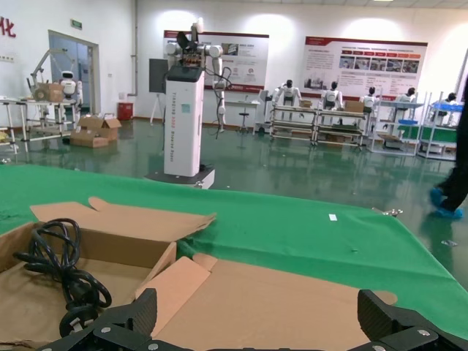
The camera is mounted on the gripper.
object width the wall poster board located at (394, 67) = 114.6cm
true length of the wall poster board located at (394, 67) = 249.8cm
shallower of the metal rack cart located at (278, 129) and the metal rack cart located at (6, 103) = The metal rack cart located at (6, 103)
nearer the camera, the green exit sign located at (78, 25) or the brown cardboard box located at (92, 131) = The brown cardboard box
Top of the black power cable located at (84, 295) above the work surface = 6.1cm
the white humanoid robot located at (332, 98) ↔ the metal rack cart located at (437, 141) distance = 219.3cm
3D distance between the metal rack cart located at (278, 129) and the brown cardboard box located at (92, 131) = 385.3cm
